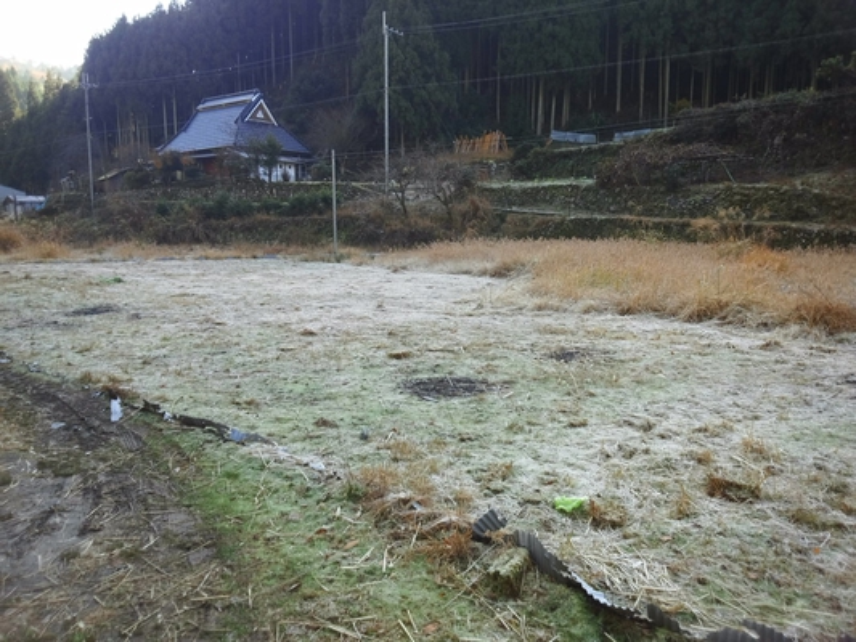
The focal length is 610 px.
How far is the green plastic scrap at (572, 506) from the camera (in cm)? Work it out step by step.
Edges: (552, 502), (587, 503)
True span ≈ 12.0 cm
Span in pixels = √((587 - 552)² + (503 - 502)²) = 35 px
Depth = focal length × true span / span in pixels = 610 × 12.0 / 35 = 209.1 cm
